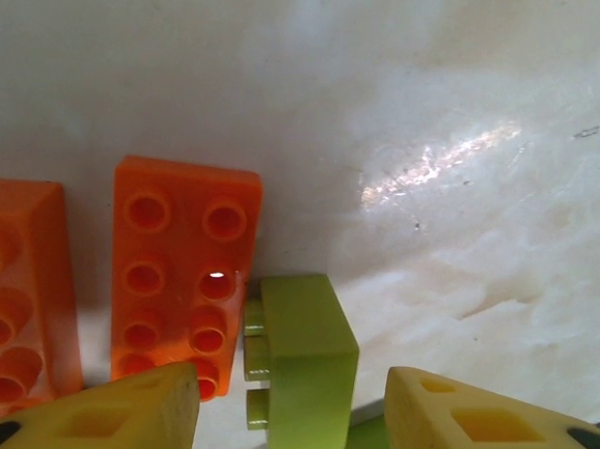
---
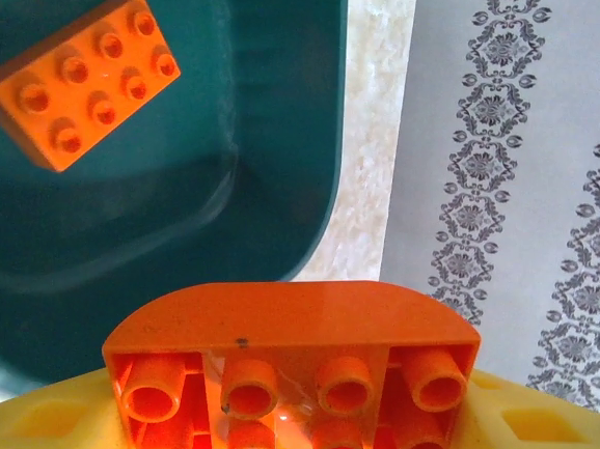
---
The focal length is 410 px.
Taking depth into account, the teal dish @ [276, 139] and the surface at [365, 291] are 0.140 m apart.
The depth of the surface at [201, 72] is 0.196 m.
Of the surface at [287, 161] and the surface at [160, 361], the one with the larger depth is the surface at [287, 161].
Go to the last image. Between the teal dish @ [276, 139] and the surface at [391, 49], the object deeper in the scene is the surface at [391, 49].
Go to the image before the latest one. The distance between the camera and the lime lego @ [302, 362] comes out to 0.085 m.
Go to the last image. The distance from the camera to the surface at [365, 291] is 0.084 m.
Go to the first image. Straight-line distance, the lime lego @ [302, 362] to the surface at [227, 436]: 0.069 m.
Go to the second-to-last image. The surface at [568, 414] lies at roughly 0.160 m from the camera.
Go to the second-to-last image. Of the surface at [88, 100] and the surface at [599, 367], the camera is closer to the surface at [88, 100].
